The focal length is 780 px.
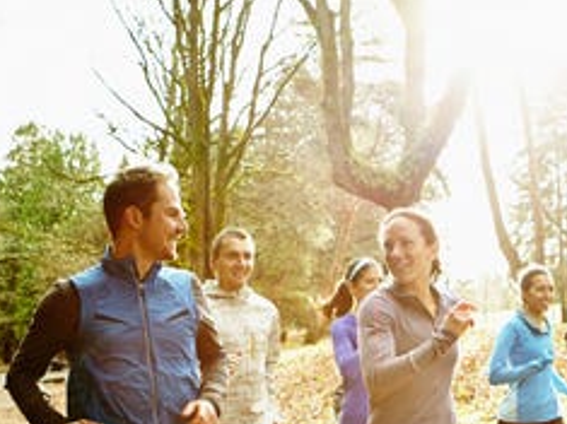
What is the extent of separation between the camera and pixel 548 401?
5034 millimetres

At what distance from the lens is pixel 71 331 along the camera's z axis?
289cm

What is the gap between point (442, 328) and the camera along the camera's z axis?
2951 millimetres

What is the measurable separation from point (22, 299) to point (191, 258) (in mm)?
33845

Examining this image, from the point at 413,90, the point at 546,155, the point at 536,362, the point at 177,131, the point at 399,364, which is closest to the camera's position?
the point at 399,364

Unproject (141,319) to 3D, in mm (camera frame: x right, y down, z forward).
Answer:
(-511, 405, 2970)

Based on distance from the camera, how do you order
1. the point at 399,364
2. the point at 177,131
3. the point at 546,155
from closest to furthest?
1. the point at 399,364
2. the point at 177,131
3. the point at 546,155

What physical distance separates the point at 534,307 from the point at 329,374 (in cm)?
1252

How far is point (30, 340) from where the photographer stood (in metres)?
2.91

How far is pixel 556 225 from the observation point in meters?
28.1

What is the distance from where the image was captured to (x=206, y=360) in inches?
130

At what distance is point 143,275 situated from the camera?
3073 millimetres

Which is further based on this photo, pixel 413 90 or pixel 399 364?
pixel 413 90

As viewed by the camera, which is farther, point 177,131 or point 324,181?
point 324,181

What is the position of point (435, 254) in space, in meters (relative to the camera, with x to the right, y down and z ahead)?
(0.68, 0.19, 3.39)

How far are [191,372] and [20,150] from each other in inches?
2354

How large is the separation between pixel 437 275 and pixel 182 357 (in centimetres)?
124

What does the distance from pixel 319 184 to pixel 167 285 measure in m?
25.6

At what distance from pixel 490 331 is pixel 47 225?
40993mm

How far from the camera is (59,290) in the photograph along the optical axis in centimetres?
292

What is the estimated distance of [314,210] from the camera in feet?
91.2

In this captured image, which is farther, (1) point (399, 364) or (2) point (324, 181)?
(2) point (324, 181)

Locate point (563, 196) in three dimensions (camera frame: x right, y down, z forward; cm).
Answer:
(1033, -62, 2776)
